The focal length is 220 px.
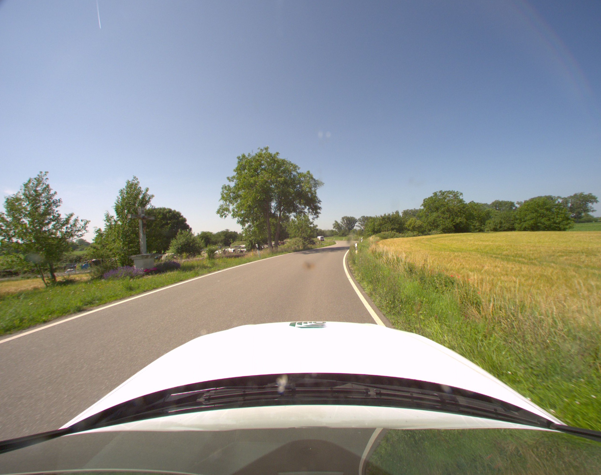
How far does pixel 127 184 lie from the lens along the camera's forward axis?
42.4 feet

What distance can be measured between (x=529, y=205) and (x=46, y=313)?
301 feet

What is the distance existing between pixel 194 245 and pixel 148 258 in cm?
3034

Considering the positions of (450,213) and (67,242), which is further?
(450,213)

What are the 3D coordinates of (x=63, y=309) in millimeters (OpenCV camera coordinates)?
(-4893, 1479, 4568)

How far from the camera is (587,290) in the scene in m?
6.52

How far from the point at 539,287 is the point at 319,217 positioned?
956 inches

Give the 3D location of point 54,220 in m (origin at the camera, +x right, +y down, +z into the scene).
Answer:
(-12.36, -0.78, 11.11)

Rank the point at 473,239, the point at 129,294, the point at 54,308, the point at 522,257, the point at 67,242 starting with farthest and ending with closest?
1. the point at 473,239
2. the point at 522,257
3. the point at 67,242
4. the point at 129,294
5. the point at 54,308

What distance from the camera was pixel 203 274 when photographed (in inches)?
369

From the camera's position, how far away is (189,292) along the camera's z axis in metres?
6.19

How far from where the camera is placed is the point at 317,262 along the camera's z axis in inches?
528

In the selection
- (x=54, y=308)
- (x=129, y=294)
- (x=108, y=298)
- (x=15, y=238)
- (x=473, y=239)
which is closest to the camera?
(x=54, y=308)

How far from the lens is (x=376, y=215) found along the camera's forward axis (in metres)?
66.1

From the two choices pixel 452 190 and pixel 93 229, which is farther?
pixel 452 190

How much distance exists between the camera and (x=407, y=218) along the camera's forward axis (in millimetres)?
61101

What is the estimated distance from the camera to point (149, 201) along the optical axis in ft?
42.7

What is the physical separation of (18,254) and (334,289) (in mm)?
15370

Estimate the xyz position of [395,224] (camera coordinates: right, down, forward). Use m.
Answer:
(24.14, -3.15, 59.57)

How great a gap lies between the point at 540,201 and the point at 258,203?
79960 millimetres

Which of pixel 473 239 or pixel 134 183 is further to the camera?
pixel 473 239

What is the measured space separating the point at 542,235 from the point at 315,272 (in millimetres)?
48710

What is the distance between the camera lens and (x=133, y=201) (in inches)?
496
